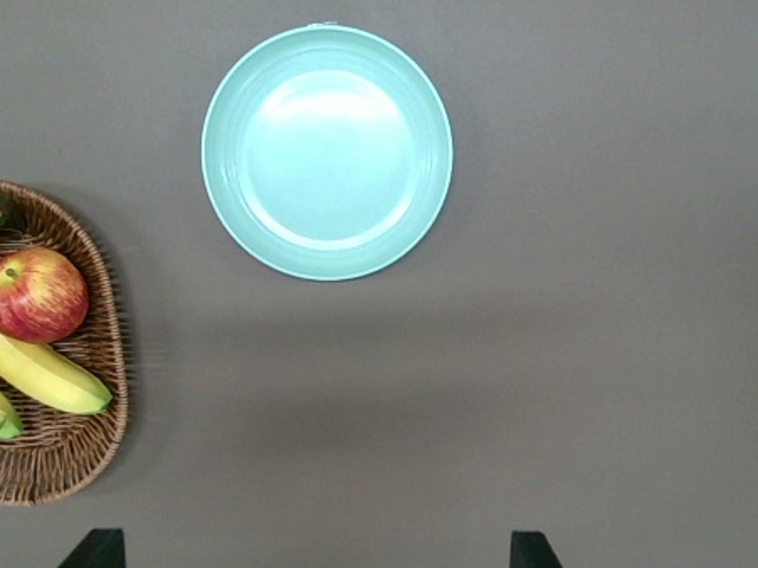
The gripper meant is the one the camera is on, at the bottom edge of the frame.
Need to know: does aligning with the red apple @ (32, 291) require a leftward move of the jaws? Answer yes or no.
Yes
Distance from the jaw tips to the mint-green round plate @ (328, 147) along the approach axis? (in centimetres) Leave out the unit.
37.9
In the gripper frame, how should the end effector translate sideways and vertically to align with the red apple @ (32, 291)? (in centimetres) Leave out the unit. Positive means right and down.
[-23.5, -3.9]
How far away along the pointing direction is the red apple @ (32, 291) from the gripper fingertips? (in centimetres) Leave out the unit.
32.2
